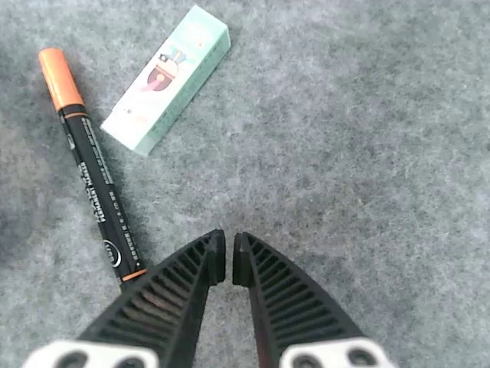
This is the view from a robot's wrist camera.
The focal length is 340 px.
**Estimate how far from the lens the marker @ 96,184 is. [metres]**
0.137 m

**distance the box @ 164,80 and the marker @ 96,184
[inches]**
1.9 in

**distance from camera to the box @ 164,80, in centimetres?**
13.5 cm

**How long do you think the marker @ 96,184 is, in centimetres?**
10.0 cm

